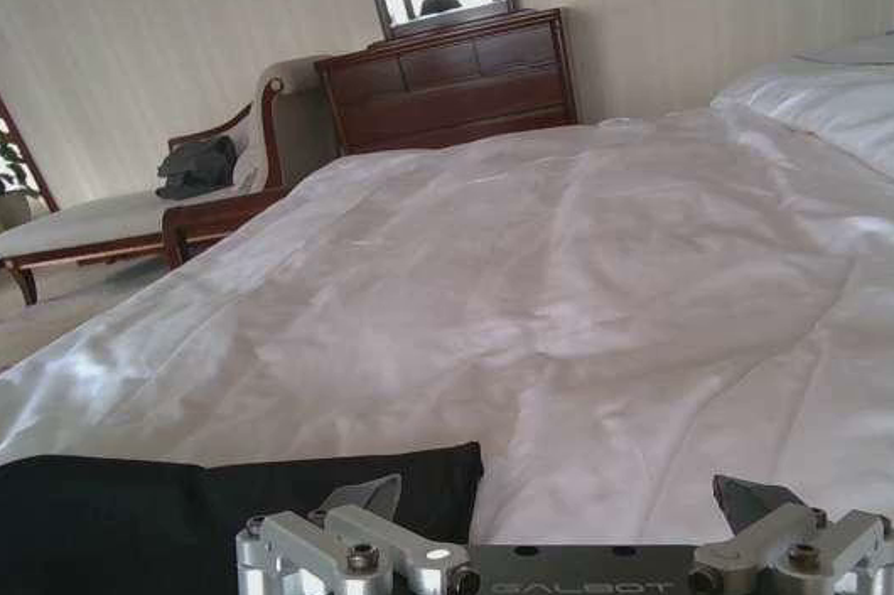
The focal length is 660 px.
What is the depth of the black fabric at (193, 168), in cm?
341.1
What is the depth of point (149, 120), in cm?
374.9
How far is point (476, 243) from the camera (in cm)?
85.3
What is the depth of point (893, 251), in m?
0.616
